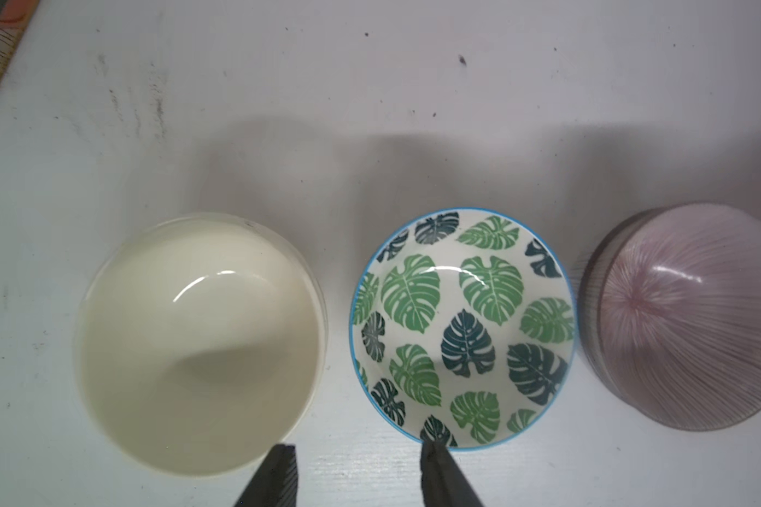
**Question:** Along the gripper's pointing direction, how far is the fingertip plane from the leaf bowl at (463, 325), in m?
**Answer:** 0.131 m

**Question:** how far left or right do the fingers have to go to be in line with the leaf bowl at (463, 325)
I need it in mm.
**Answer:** 67 mm to the right

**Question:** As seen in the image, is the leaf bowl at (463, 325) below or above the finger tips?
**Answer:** above

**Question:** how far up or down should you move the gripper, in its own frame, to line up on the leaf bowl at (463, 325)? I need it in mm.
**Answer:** 60 mm down

